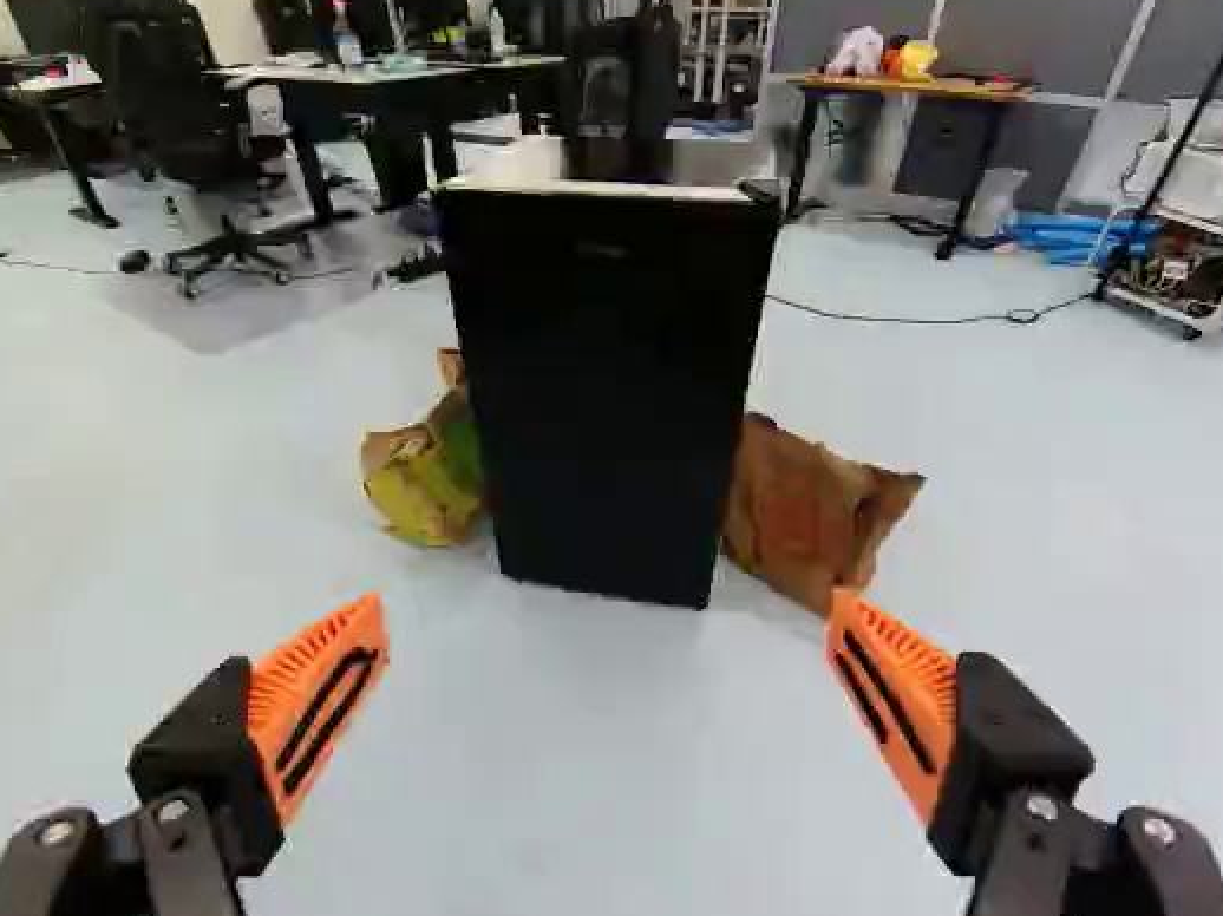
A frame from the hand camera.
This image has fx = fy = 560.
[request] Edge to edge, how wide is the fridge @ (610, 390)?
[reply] Approx. 43.6 cm.
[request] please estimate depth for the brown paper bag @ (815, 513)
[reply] Approx. 113.3 cm.
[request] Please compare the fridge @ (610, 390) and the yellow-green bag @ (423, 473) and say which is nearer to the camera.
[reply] The fridge.
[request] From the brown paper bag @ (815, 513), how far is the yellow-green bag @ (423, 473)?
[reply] Approx. 83.5 cm.
